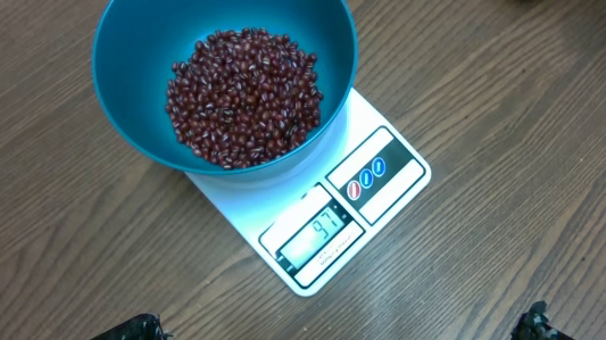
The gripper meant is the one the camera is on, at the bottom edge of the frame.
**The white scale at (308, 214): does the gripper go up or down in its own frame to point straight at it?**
down

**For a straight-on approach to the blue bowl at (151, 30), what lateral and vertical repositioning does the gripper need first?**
left by 14.0 centimetres, up by 7.0 centimetres

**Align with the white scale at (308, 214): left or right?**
left

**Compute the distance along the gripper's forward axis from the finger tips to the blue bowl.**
22.7 centimetres

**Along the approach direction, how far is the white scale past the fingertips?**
19.3 centimetres

